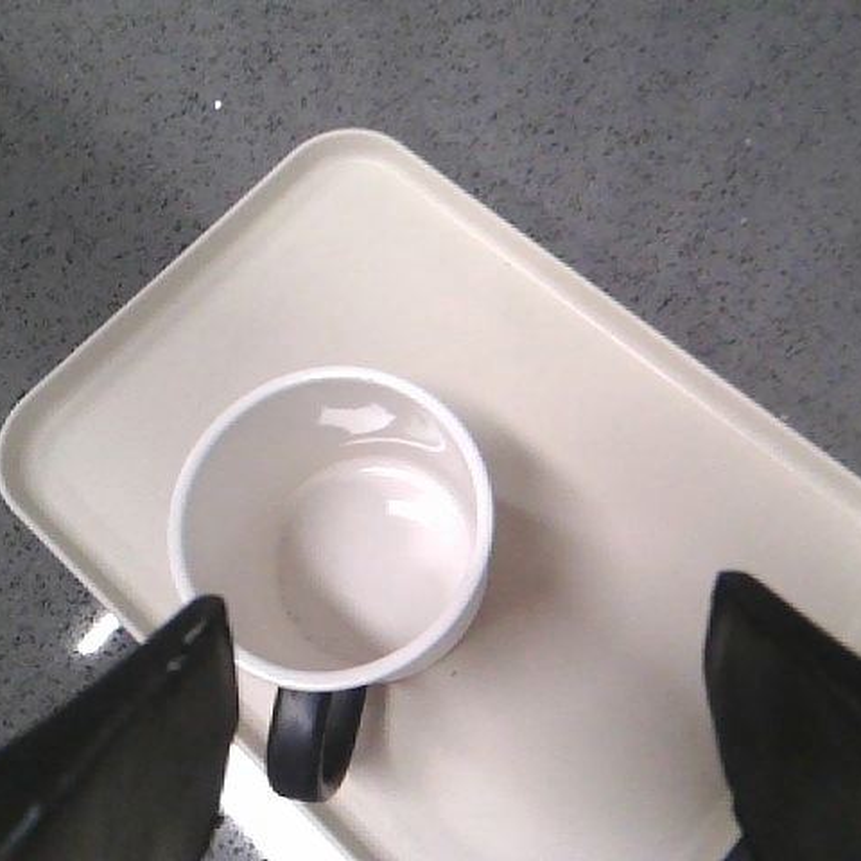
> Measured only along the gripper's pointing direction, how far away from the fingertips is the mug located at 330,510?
213 millimetres.
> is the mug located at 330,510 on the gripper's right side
No.
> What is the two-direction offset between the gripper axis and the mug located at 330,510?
56 millimetres left / 88 millimetres down.
